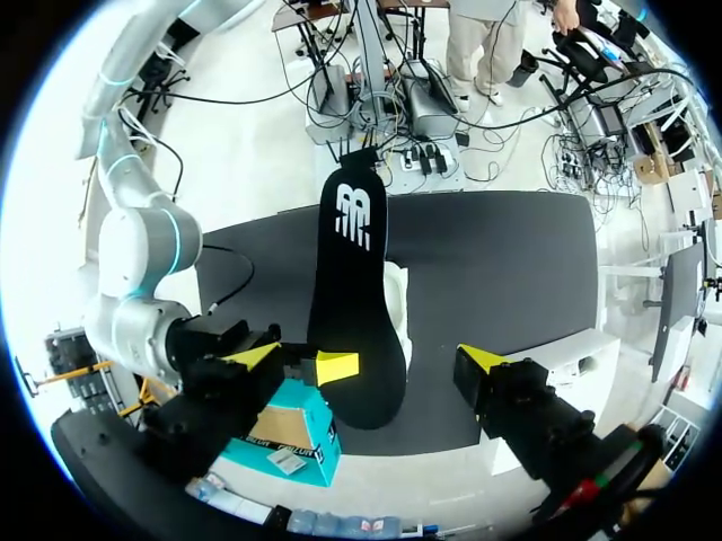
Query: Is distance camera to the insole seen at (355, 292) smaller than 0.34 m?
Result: Yes
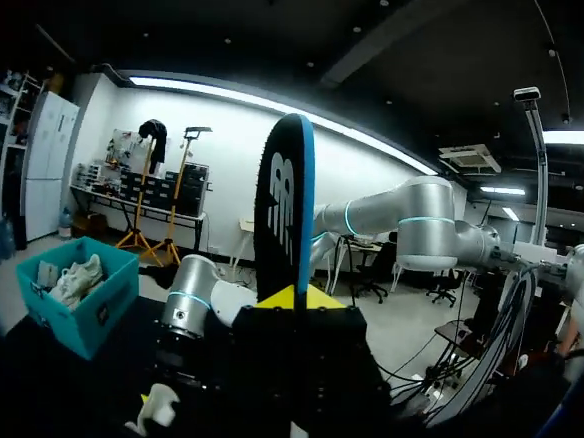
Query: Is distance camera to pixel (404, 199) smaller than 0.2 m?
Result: No
